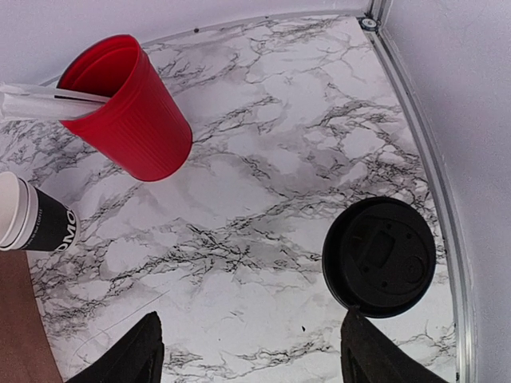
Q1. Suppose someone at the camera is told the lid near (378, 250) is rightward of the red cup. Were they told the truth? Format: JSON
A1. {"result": "yes"}

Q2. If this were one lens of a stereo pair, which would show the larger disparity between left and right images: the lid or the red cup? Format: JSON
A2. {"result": "the lid"}

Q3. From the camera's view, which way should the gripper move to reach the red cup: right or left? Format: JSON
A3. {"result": "left"}

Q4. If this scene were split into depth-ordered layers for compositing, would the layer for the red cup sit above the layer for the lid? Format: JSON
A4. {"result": "no"}

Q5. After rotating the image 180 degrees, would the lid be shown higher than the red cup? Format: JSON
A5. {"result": "yes"}

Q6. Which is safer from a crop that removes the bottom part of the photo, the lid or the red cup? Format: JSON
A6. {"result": "the red cup"}

